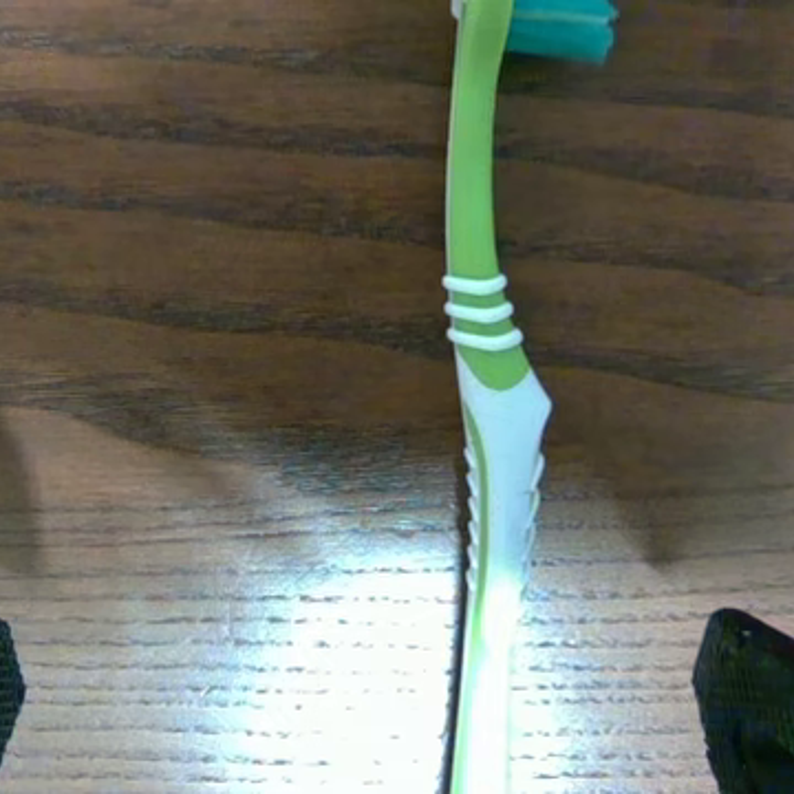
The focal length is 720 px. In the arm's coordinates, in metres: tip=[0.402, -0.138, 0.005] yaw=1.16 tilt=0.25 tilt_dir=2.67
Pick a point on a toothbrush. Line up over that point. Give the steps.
Toothbrush: at (488, 442)
Spot straight below the gripper: (332, 601)
Error right in the picture ≈ 0.021 m
Error up in the picture ≈ 0.027 m
Picture right, in the arm's axes = (cos(yaw), sin(yaw)) = (cos(1.16), sin(1.16)) = (0.399, 0.917)
Picture up, in the arm's axes = (-sin(yaw), cos(yaw)) = (-0.917, 0.399)
Move = error right × picture right + error up × picture up = 0.021 × (0.399, 0.917) + 0.027 × (-0.917, 0.399) = (-0.016, 0.030) m
Goal = tip + move = (0.402, -0.138) + (-0.016, 0.030) = (0.386, -0.108) m
Distance to move = √((-0.016)² + 0.030²) = 0.034 m
Lined up before moving (within 0.02 m)? 0.034 ≥ 0.02, so no
